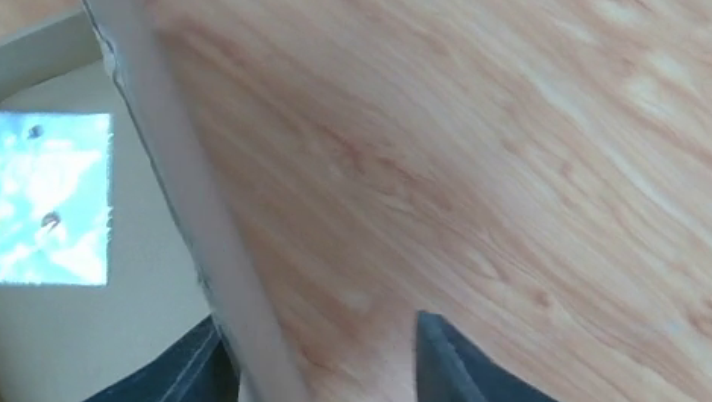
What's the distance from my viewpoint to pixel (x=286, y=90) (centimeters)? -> 42.0 centimeters
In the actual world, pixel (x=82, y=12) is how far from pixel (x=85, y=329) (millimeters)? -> 192 millimeters
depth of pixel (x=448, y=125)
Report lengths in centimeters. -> 42.1 centimeters
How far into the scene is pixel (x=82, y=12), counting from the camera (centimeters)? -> 38.4 centimeters
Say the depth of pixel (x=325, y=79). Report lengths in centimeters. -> 42.2 centimeters
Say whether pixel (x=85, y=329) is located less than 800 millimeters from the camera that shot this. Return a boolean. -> true
